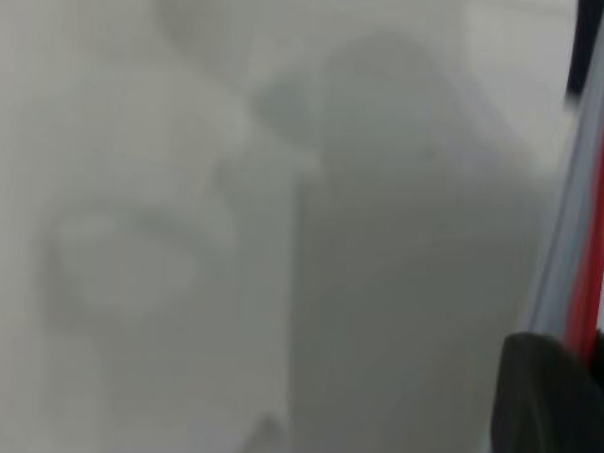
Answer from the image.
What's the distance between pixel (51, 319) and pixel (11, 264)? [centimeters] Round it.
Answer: 2cm
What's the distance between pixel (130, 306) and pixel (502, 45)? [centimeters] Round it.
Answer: 18cm
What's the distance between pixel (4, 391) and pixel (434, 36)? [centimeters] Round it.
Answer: 21cm
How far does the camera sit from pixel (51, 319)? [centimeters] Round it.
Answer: 24cm
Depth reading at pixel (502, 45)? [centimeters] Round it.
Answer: 32cm
